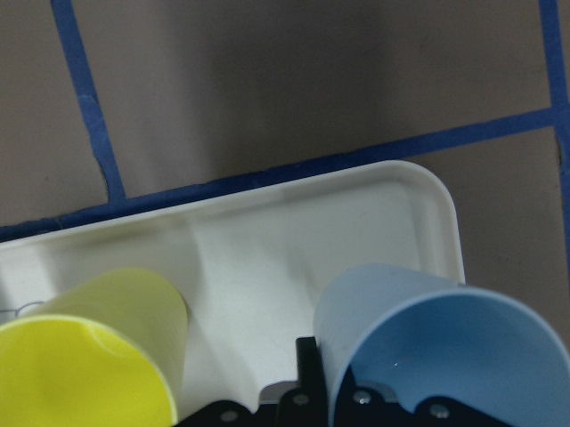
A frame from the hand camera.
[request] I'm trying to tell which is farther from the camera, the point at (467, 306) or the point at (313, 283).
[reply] the point at (313, 283)
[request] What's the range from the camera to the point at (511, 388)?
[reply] 161 millimetres
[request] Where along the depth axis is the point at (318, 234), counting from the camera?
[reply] 217 millimetres
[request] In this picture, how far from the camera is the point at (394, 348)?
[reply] 206 millimetres
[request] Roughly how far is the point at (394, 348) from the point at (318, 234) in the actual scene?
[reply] 68 millimetres
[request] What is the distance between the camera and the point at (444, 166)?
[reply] 219 millimetres
